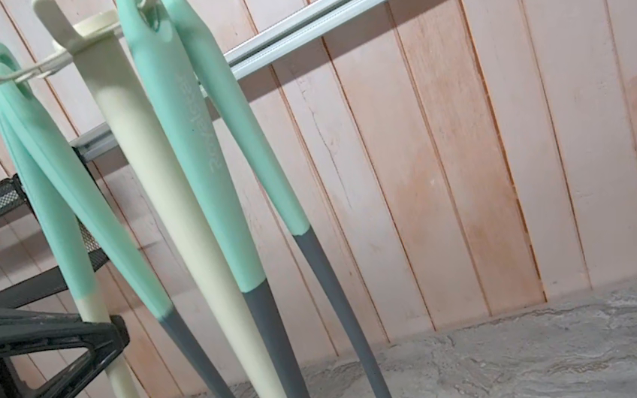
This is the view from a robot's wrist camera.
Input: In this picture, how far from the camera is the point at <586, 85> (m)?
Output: 0.536m
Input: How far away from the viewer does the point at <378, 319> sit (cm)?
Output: 67.8cm
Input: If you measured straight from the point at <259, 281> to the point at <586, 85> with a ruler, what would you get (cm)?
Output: 46.1cm
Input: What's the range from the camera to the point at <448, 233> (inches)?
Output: 24.3in
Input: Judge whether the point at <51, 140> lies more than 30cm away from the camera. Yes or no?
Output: no
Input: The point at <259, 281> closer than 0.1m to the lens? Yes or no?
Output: no
